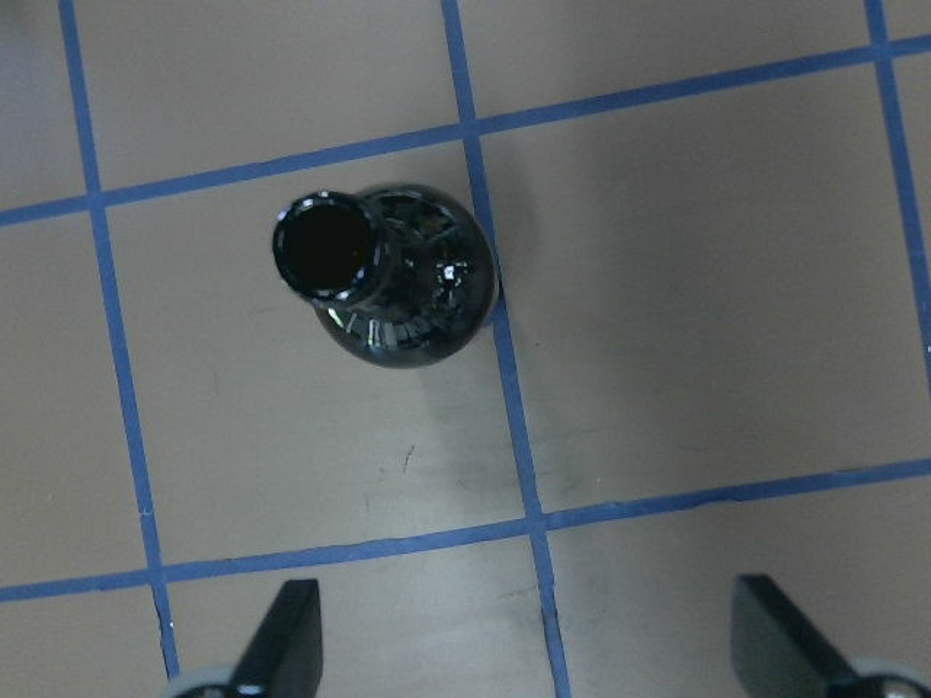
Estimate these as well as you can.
Prompt: Relative to the hand, does the bottle fall on the left or right?
Response: left

